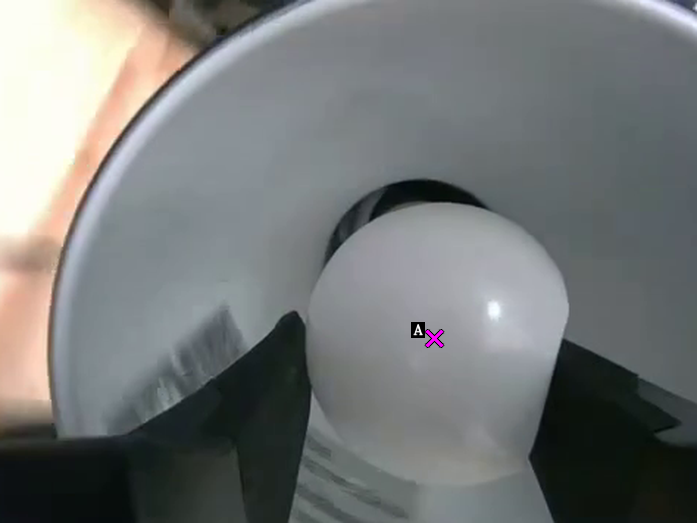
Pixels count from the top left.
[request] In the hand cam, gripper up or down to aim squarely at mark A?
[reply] up
